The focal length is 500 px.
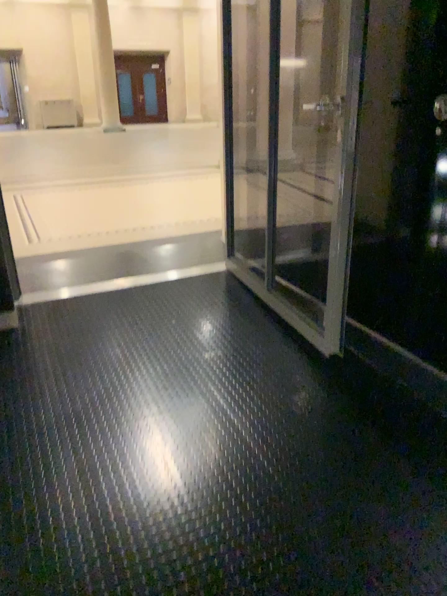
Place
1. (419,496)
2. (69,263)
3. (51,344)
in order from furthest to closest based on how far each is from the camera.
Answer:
(69,263)
(51,344)
(419,496)

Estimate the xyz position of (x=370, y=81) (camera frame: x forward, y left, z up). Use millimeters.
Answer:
(1927, -575, 817)

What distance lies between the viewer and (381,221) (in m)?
2.09

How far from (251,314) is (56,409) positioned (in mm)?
1182

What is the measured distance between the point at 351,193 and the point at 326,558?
131cm

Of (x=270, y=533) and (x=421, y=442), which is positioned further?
(x=421, y=442)

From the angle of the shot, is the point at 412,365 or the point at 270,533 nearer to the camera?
the point at 270,533

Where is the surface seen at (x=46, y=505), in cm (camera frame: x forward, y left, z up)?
(157, 56, -68)

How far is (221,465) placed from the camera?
1714mm

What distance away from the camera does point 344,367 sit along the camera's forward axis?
2252 millimetres

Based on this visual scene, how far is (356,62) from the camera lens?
179cm

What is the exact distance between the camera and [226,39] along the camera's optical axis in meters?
2.98

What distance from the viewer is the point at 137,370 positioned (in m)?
2.25

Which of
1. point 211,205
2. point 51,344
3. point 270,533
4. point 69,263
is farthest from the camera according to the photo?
point 211,205

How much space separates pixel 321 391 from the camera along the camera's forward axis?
2107 mm

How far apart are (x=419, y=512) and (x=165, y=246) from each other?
267 centimetres

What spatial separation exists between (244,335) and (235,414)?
64 cm

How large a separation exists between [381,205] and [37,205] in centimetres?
343

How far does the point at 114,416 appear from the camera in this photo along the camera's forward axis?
1945 millimetres

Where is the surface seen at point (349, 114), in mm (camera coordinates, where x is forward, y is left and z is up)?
(1836, -470, 658)

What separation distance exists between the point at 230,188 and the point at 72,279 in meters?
1.20

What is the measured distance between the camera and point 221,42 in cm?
299

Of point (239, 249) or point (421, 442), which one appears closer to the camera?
point (421, 442)
